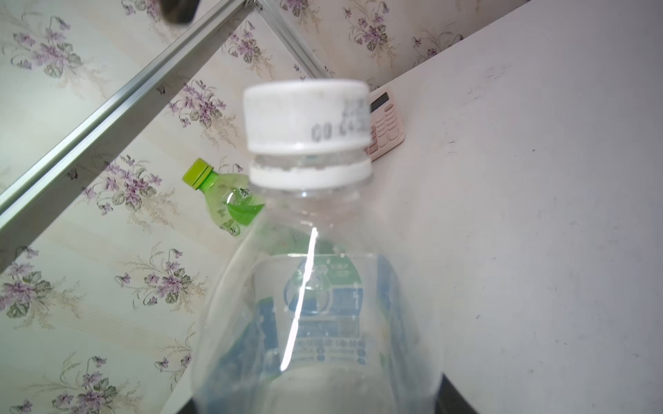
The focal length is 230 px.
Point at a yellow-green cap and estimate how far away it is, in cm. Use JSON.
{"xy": [201, 168], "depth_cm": 25.2}
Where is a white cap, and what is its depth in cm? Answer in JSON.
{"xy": [288, 122], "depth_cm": 5.8}
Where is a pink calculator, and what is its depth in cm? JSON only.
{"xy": [387, 134], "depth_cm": 41.7}
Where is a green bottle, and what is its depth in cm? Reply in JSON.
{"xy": [233, 206], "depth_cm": 25.4}
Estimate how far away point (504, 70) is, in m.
0.325
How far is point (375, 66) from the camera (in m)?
0.657
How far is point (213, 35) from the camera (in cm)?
58.8
